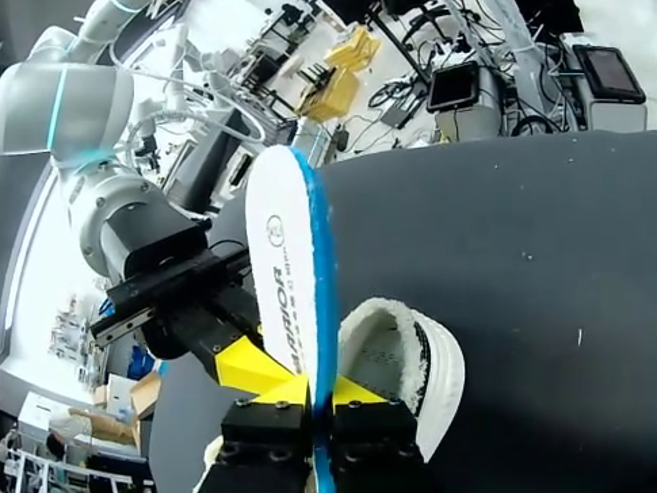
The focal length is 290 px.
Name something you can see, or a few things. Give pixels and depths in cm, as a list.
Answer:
- shoe (408, 359): 12.3 cm
- insole (287, 278): 10.5 cm

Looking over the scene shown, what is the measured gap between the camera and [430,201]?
215 millimetres

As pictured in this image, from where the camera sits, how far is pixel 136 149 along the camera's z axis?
111.2cm

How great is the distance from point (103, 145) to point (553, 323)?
1.244ft

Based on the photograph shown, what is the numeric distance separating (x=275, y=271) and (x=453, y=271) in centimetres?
12.3

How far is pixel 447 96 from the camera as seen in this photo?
833 mm

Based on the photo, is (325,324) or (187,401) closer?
(325,324)

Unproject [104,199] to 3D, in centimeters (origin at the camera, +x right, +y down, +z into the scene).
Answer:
(-18.2, -4.3, 18.1)

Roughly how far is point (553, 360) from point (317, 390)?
0.412 ft

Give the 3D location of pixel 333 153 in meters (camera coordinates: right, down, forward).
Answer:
(0.038, -0.624, 1.852)

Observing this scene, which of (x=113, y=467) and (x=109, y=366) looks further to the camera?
(x=109, y=366)

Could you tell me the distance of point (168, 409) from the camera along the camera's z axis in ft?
1.407

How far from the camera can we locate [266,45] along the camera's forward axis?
4.445 metres

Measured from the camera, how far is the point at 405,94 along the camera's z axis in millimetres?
1591

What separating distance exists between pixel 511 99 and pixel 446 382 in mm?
1168

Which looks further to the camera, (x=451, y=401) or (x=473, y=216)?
(x=473, y=216)

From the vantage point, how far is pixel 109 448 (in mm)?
1904

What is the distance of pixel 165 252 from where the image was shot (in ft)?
0.548
